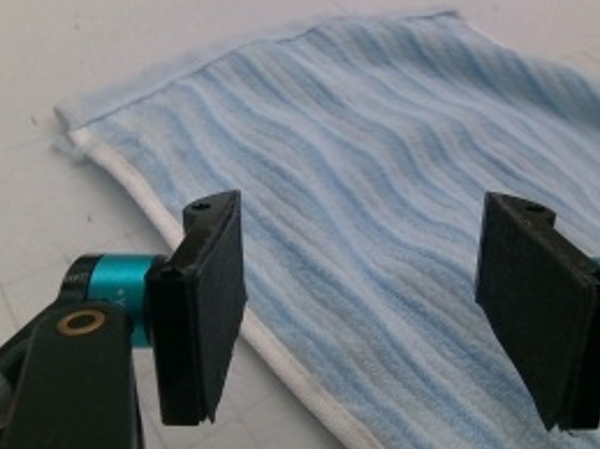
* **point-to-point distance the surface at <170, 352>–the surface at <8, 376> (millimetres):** 20
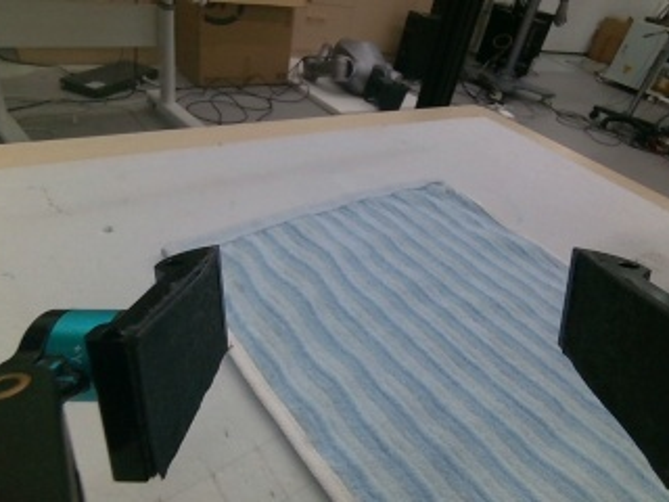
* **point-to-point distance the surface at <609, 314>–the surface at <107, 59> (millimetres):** 2537
